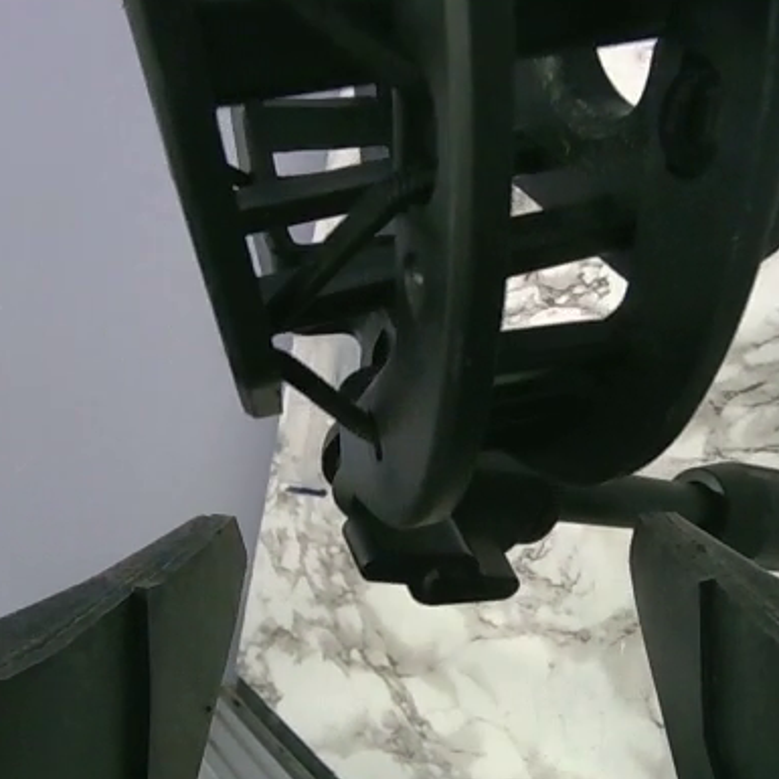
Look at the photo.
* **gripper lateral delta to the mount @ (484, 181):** Right: 0.7 cm.
